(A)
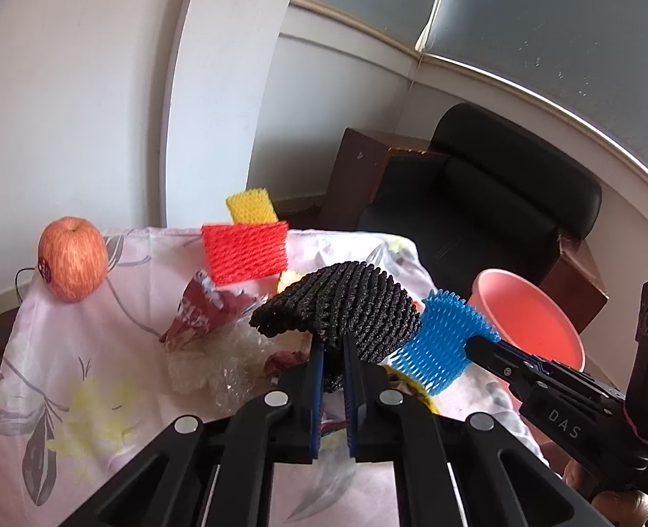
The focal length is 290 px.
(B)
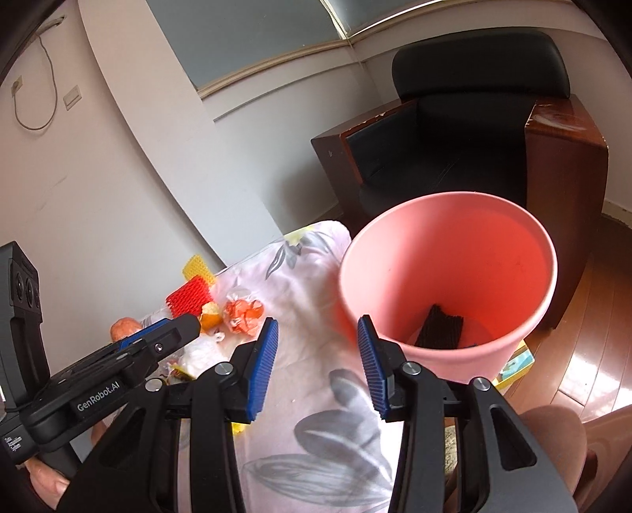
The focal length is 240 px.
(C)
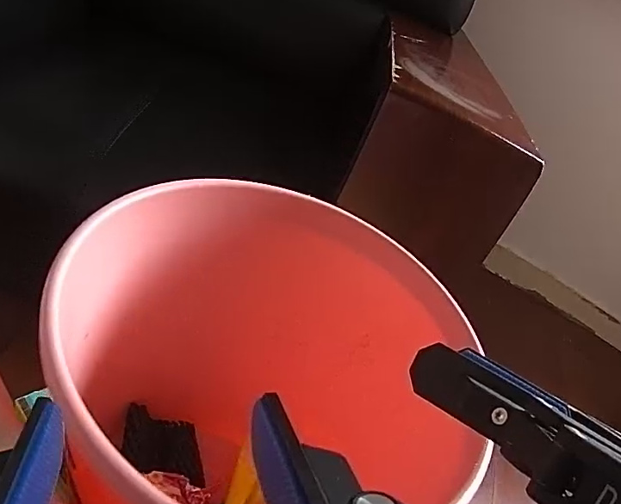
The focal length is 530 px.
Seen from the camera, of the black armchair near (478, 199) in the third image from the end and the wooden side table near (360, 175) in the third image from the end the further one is the black armchair.
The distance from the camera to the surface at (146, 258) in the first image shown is 28.4 centimeters.
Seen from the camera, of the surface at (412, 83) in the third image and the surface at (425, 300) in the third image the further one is the surface at (412, 83) in the third image.
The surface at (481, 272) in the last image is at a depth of 139.3 centimeters.
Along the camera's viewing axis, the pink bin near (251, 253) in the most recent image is 32.8 centimeters out.
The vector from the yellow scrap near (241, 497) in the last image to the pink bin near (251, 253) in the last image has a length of 17.9 centimeters.
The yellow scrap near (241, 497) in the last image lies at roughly 35.5 centimeters from the camera.
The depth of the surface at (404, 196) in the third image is 54.1 centimeters.
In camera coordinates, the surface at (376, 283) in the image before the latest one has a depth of 29.7 centimeters.
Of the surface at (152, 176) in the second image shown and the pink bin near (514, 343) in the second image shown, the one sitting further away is the surface at (152, 176) in the second image shown.
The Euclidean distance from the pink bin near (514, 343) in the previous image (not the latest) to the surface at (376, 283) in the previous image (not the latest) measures 19.3 centimeters.
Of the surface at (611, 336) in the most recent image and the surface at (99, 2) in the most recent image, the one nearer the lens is the surface at (99, 2) in the most recent image.
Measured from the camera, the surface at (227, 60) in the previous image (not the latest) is 78.2 centimeters away.
